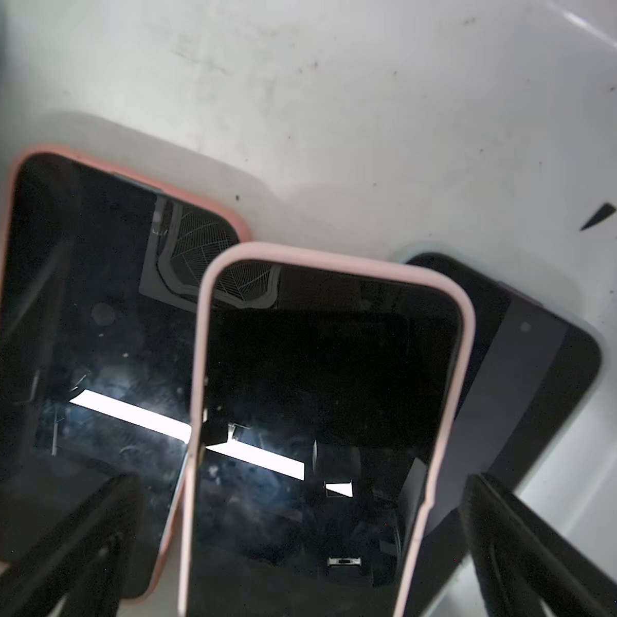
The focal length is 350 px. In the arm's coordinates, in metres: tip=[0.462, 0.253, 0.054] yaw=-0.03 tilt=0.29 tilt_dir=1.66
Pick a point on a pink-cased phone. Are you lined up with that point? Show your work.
Pink-cased phone: at (392, 271)
Going straight down, the gripper lands at: (297, 436)
Error right in the image ≈ 0.027 m
Error up in the image ≈ 0.058 m
Image right, in the arm's axes = (cos(yaw), sin(yaw)) = (cos(-0.03), sin(-0.03)) = (1.000, -0.030)
Image up, in the arm's axes = (-sin(yaw), cos(yaw)) = (0.030, 1.000)
Move = error right * image right + error up * image up = 0.027 * (1.000, -0.030) + 0.058 * (0.030, 1.000) = (0.029, 0.057) m
New position = tip + move = (0.462, 0.253) + (0.029, 0.057) = (0.491, 0.310) m
Length of the move = sqrt(0.029^2 + 0.057^2) = 0.064 m
Lined up (within 0.02 m)? 0.064 >= 0.02, so no
